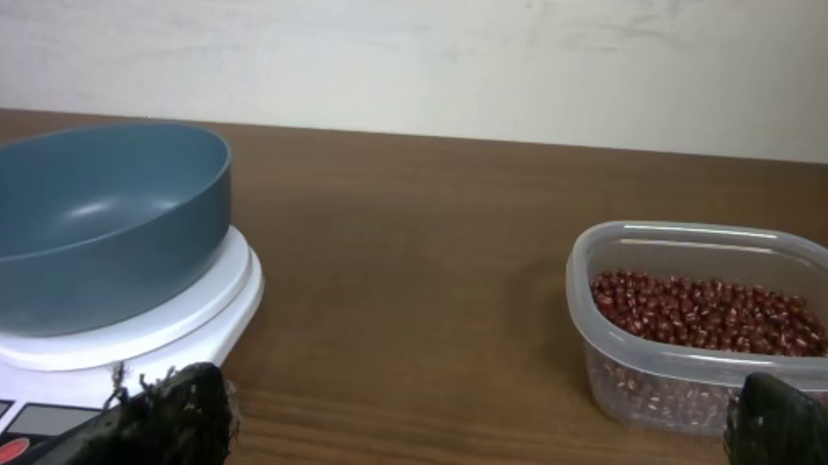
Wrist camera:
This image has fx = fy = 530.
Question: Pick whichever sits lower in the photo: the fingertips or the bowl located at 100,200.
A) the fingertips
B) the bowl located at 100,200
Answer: A

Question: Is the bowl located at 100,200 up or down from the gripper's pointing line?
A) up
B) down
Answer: B

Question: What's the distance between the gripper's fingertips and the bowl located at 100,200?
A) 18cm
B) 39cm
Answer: B

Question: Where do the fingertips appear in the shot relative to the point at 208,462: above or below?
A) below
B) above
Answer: B

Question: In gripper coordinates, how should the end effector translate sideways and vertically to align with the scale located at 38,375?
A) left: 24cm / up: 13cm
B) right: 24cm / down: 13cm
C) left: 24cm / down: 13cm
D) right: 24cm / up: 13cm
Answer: C

